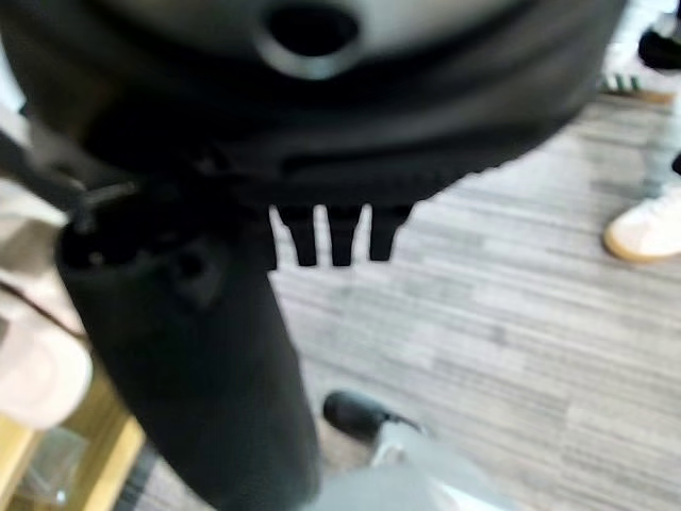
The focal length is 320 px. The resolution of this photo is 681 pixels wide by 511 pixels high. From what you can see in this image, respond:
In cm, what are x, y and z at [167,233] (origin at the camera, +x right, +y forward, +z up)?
(-2.9, 5.4, 0.5)

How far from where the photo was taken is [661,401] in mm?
482

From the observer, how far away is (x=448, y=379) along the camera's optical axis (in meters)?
0.55

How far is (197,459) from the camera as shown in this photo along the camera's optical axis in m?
0.07

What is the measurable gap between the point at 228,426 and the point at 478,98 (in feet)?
0.24

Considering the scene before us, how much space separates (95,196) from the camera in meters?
0.05

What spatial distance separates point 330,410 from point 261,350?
0.52 m

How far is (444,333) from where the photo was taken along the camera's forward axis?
576 mm

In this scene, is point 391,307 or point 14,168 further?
point 391,307

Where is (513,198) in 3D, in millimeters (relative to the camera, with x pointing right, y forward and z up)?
(353, 650, 137)

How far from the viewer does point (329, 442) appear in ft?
1.78

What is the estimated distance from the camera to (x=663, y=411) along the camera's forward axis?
477mm

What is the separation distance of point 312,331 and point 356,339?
0.289 ft

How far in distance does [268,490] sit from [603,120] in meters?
0.91

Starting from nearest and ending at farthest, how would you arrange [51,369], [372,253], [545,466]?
[372,253], [51,369], [545,466]

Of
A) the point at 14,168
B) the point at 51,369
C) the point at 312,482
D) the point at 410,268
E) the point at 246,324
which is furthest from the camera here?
the point at 410,268

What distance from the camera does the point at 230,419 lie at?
0.218ft

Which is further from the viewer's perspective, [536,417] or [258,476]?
[536,417]

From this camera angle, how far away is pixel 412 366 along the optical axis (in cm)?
56.4

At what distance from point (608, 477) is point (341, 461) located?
1.299ft

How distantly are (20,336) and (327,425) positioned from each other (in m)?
0.43

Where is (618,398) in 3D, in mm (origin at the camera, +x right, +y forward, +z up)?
(435, 495, -206)
